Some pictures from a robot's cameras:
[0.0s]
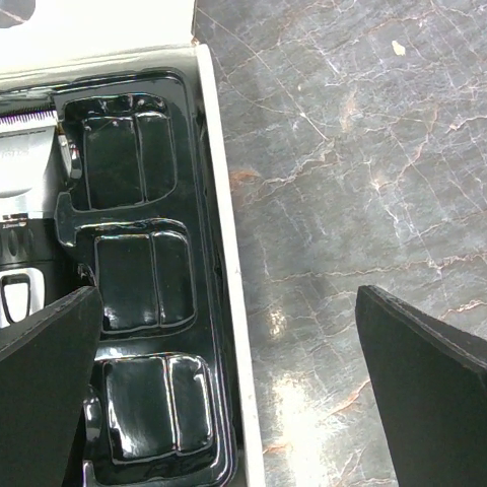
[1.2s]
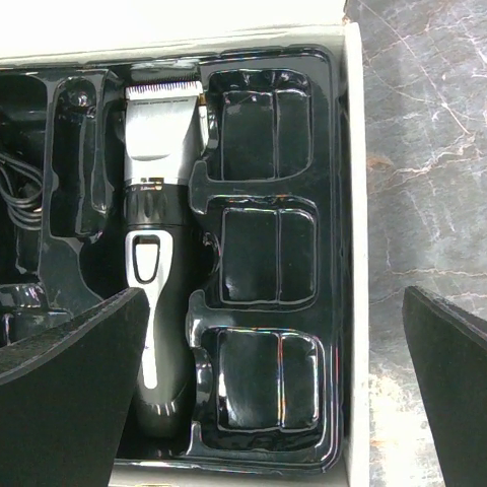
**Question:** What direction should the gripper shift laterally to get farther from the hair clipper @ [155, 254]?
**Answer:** right

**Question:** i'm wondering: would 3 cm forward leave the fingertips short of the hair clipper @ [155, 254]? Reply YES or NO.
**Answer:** YES

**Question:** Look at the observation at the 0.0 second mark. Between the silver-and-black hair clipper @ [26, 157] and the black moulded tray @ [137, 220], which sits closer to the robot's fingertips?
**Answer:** the black moulded tray

